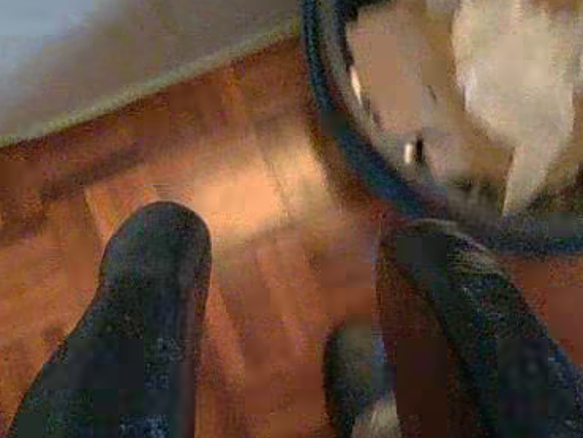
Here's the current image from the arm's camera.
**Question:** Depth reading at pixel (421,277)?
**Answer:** The depth is 8.2 cm.

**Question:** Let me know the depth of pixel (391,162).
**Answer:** Somewhere near 37.2 cm.

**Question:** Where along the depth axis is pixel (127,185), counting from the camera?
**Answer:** 65.3 cm or so.

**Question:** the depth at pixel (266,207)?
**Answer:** 65.0 cm or so.

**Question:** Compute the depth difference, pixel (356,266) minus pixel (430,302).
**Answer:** About 56.7 cm further away.

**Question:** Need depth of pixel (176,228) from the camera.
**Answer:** About 9.0 cm.

